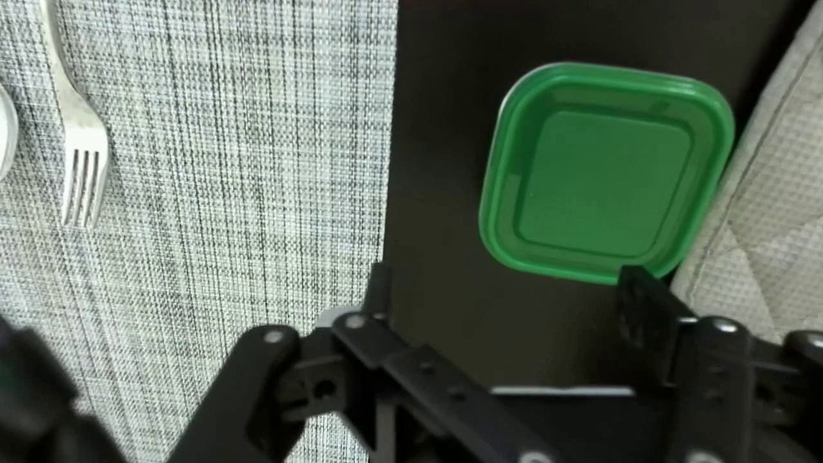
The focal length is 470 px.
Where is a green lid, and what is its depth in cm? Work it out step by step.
Pixel: (607, 180)
Endpoints: (488, 156), (715, 192)
Size in the image = √((715 − 488)² + (192 − 156)²) = 230 px
True size ≈ 9.5 cm
Distance from the camera = focal length × true size ÷ size in the image = 470 × 9.5 ÷ 230 = 19.4 cm
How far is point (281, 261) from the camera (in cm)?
26.0
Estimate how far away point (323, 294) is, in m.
0.267
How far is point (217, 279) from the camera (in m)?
0.268
